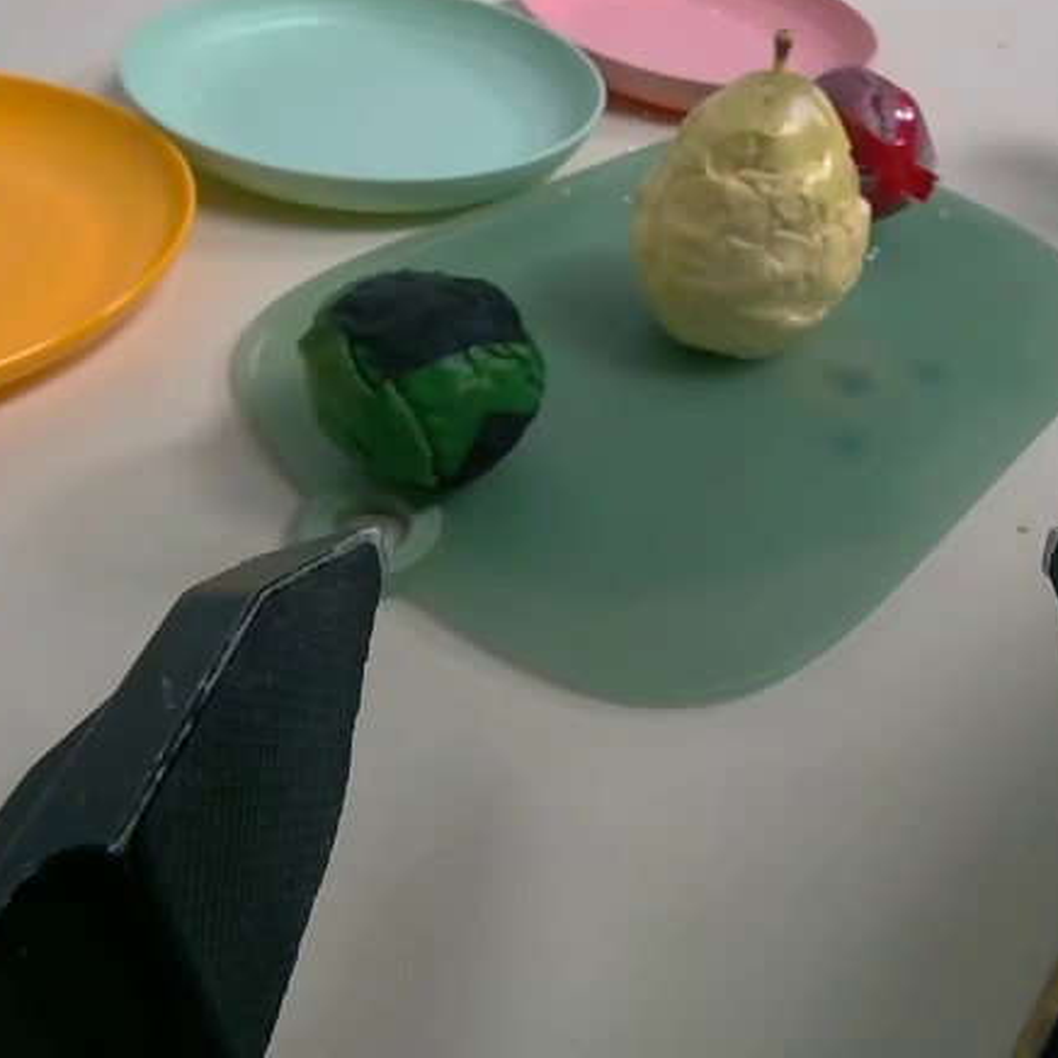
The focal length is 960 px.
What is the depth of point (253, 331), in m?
0.291
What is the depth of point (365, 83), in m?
0.420
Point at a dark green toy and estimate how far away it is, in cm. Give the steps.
Position in the image: (425, 377)
Endpoints: (374, 277), (474, 479)
Apparent span = sqrt((474 - 374)^2 + (479 - 277)^2) = 225 px
Physical span ≈ 5.4 cm
Distance = focal length * physical span / apparent span = 960 * 5.4 / 225 = 23.0 cm
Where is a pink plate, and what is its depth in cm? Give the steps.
Position in the image: (673, 25)
Endpoints: (526, 11), (873, 54)
Apparent span = sqrt((873 - 526)^2 + (54 - 11)^2) = 350 px
Physical span ≈ 18.2 cm
Distance = focal length * physical span / apparent span = 960 * 18.2 / 350 = 49.9 cm
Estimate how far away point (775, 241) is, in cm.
26.7
